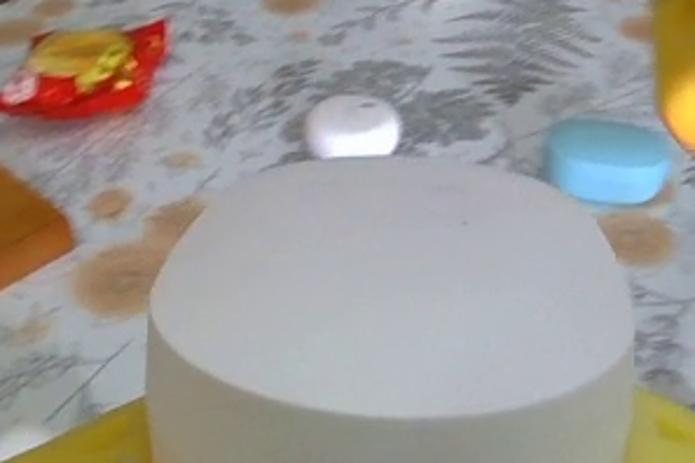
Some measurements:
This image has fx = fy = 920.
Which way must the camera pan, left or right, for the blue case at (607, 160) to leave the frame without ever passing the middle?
left

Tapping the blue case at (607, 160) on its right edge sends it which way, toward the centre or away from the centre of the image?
toward the centre

